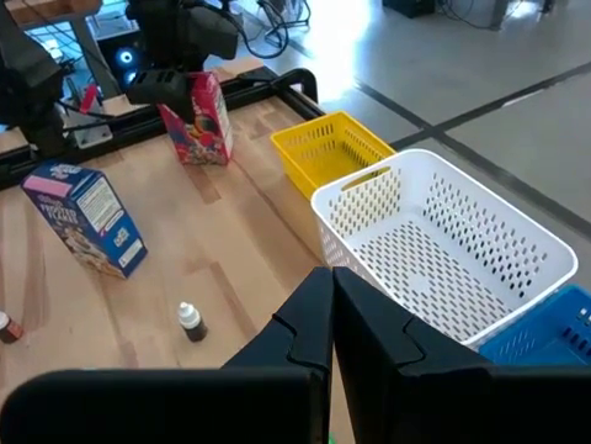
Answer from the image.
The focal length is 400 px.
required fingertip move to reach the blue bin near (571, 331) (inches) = right: 8.6, down: 6.0, forward: 7.3
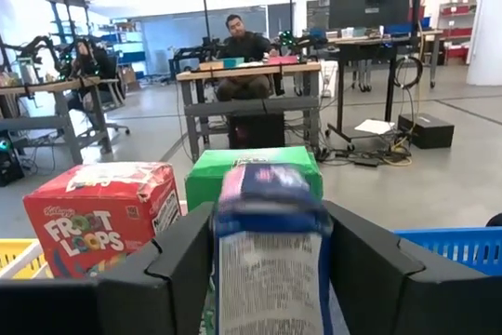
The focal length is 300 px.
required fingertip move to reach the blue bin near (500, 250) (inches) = right: 6.7, down: 3.0, forward: 3.2
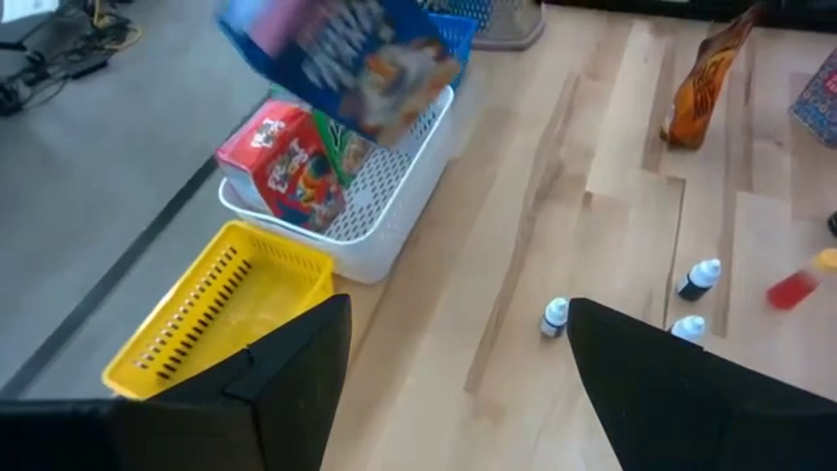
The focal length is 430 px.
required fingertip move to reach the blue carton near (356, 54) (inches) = left: 1.7, up: 2.8, forward: 5.5
